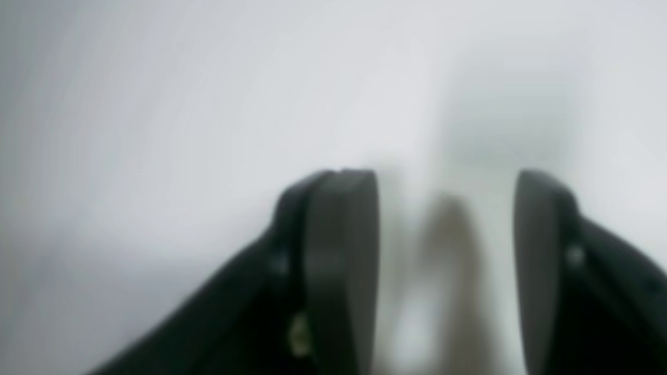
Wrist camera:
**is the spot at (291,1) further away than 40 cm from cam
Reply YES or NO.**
NO

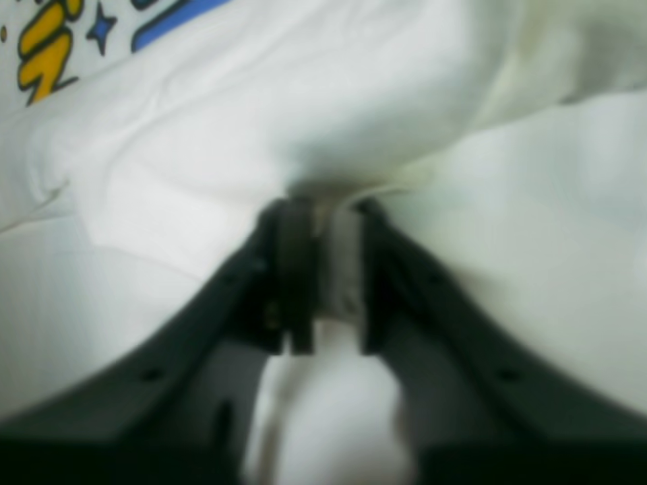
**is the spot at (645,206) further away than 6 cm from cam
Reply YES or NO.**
YES

